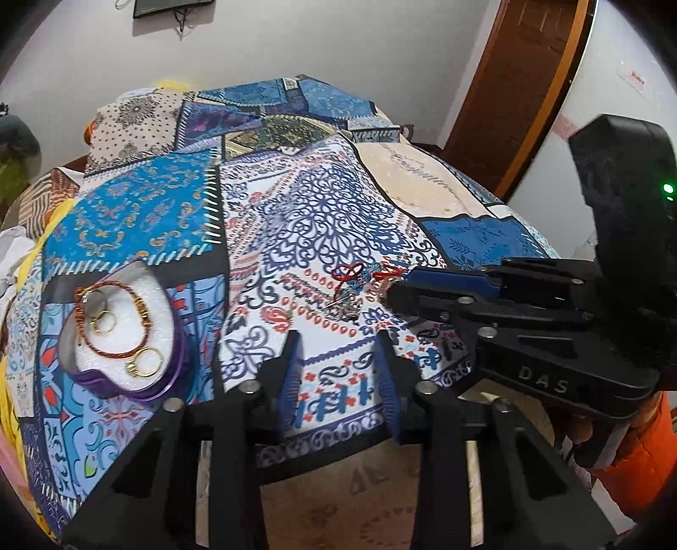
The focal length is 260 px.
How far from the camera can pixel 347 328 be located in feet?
0.456

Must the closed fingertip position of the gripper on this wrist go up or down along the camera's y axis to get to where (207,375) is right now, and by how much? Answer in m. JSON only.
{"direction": "down", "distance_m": 0.019}

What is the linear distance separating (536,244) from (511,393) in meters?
0.263

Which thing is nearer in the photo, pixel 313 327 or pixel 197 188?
pixel 313 327

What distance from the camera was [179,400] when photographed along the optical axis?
0.064 meters

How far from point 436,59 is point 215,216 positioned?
2.003m

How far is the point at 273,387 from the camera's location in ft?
0.265

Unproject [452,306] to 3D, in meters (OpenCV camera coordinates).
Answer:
(0.054, 0.016, 0.115)

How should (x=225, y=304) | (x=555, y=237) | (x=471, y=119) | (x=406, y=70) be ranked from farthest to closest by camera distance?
(x=471, y=119), (x=406, y=70), (x=555, y=237), (x=225, y=304)

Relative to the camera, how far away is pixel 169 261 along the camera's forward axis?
18.7 cm

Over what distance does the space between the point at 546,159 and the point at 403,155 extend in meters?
1.000

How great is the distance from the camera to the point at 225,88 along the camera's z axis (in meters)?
0.587

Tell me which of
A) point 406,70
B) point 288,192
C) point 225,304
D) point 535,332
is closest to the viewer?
point 535,332

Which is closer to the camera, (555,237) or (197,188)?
(197,188)

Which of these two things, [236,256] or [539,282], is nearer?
[539,282]

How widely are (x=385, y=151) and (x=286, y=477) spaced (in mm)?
398

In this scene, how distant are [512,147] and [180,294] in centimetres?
194.4

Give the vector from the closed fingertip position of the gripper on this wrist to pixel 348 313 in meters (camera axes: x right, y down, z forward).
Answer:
(0.006, -0.012, 0.015)

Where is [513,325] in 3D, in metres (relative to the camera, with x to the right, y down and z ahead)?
(0.072, 0.022, 0.089)

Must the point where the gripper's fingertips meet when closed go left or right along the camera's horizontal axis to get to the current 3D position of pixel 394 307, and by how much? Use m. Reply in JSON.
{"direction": "right", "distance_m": 0.032}

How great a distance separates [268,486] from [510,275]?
0.160 metres

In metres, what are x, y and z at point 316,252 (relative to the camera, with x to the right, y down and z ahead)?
(-0.015, -0.013, 0.166)

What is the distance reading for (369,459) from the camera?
0.083 m

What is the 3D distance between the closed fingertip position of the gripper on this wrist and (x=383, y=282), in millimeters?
53

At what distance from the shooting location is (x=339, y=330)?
0.451 ft

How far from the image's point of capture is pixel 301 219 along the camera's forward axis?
179 millimetres

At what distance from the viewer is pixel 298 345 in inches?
4.49
